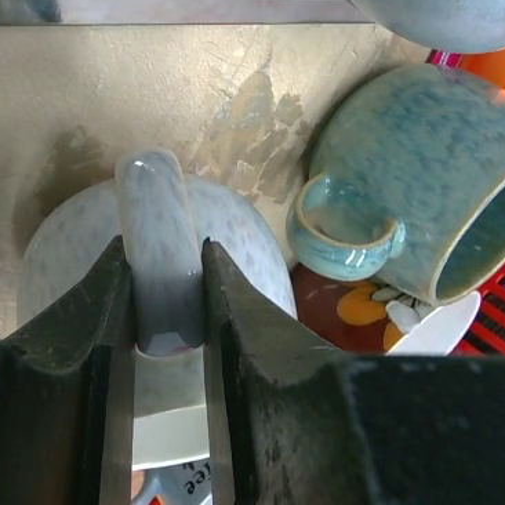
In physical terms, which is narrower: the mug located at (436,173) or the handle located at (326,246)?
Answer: The handle
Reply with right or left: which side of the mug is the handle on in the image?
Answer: Left
